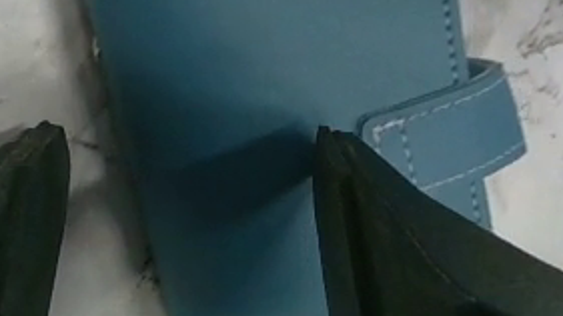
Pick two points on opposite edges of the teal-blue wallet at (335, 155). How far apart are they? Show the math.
Actual span ≈ 8.2 cm
Edge pixels: (143, 211), (513, 105)
Apparent span = √((513 - 143)² + (211 - 105)²) = 385 px
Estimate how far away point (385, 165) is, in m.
0.12
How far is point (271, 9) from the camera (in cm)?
14.7
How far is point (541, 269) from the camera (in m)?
0.08
